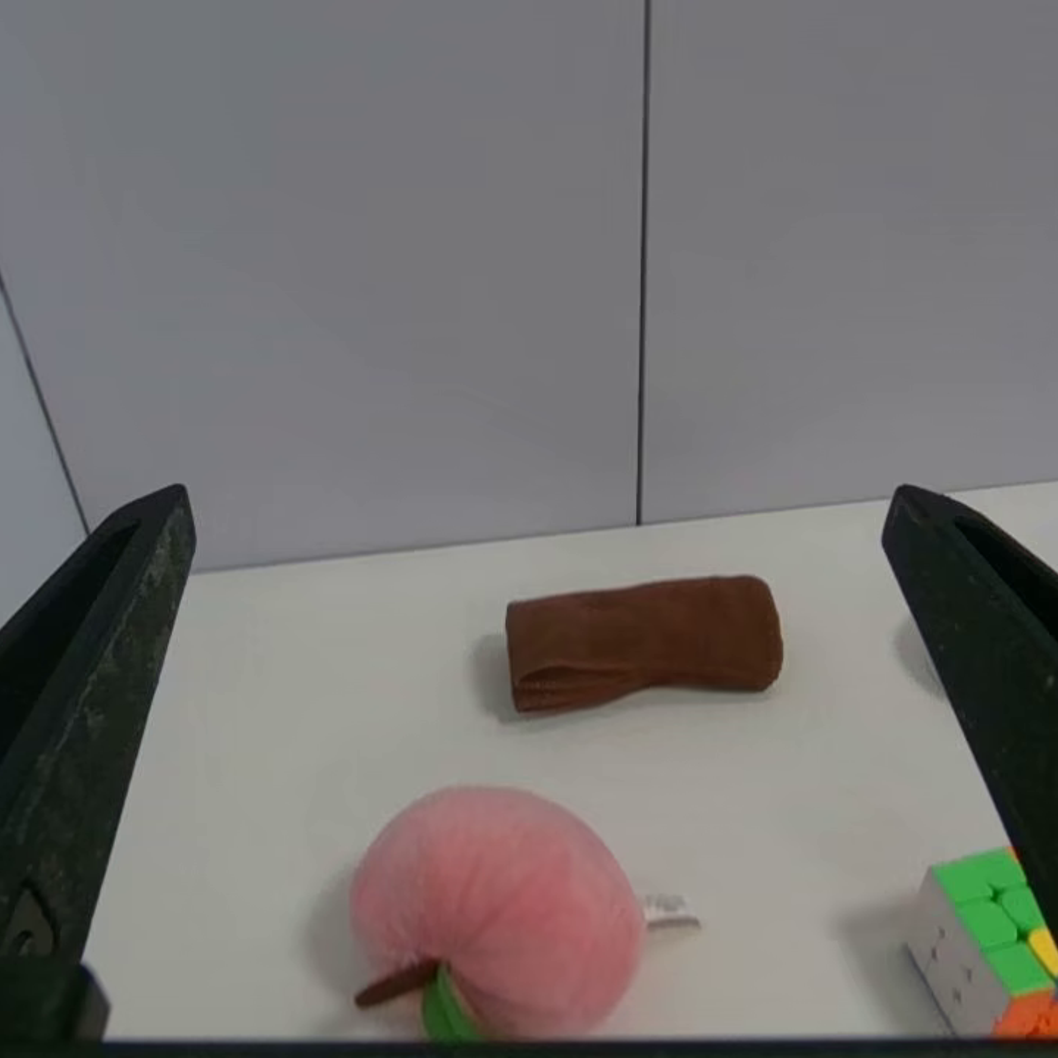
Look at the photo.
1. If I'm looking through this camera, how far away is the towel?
53.2 centimetres
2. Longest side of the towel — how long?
15.5 centimetres
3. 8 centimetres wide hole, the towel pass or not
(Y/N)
Y
